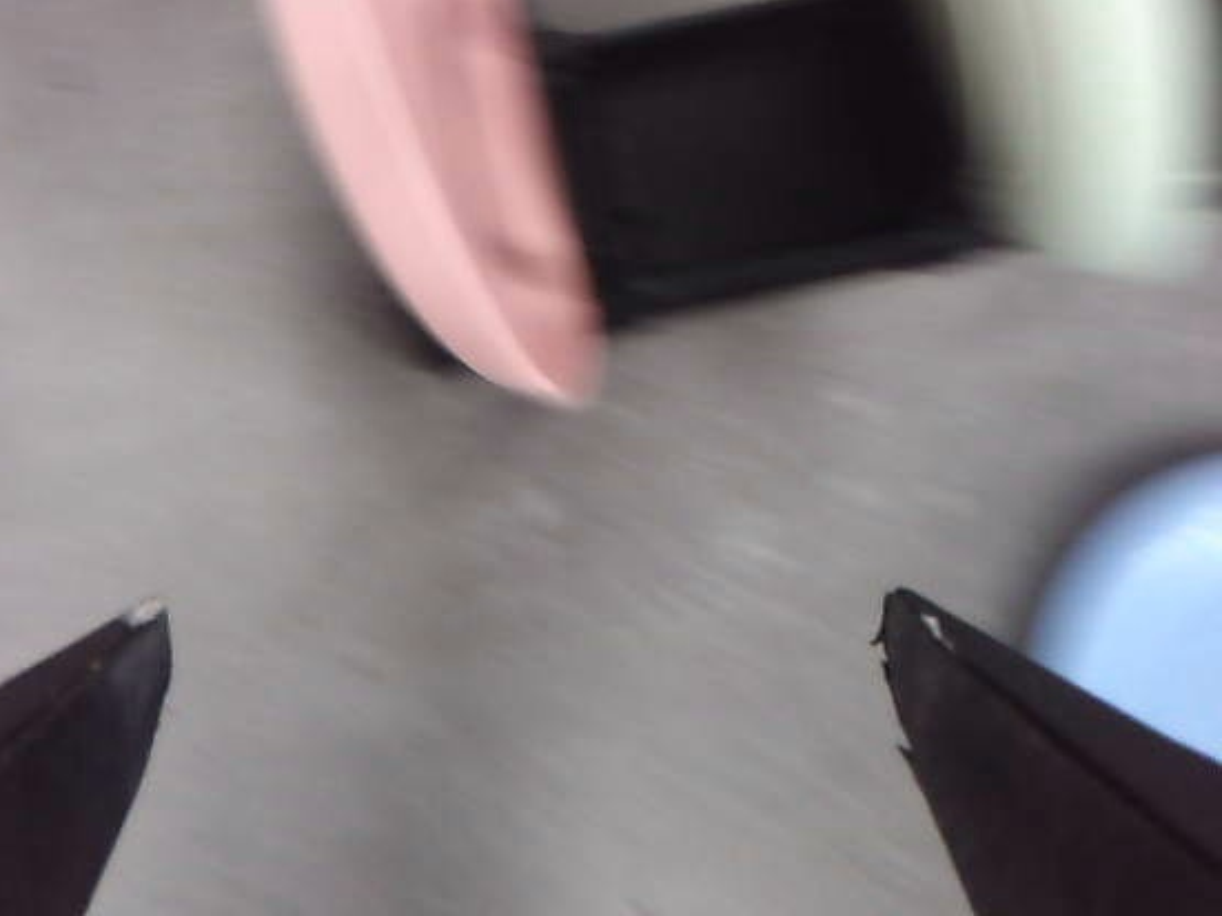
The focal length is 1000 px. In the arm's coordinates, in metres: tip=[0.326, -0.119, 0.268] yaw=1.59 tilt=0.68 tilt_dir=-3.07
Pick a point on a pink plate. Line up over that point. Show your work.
Pink plate: pixel (387, 118)
Spot straight below the gripper: (565, 684)
Error right in the image ≈ -0.032 m
Error up in the image ≈ 0.103 m
Image right, in the arm's axes = (cos(yaw), sin(yaw)) = (cos(1.59), sin(1.59)) = (-0.019, 1.000)
Image up, in the arm's axes = (-sin(yaw), cos(yaw)) = (-1.000, -0.019)
Move = error right × image right + error up × image up = -0.032 × (-0.019, 1.000) + 0.103 × (-1.000, -0.019) = (-0.102, -0.034) m
New position = tip + move = (0.326, -0.119) + (-0.102, -0.034) = (0.224, -0.153) m
Distance to move = √((-0.102)² + (-0.034)²) = 0.108 m
Lined up before the move (within 0.02 m)? 0.108 ≥ 0.02, so no
